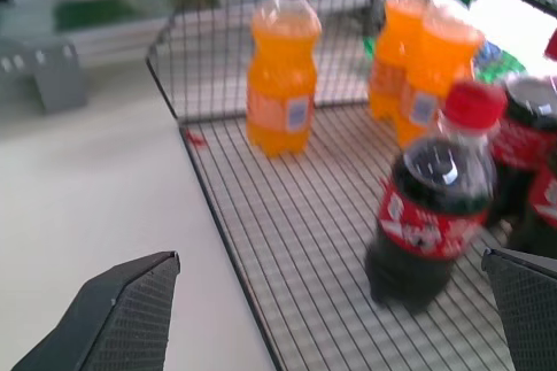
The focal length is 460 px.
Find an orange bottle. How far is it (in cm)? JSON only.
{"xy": [287, 28], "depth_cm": 34.3}
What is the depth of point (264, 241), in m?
0.348
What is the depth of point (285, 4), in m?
0.338
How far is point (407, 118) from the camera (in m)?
0.425
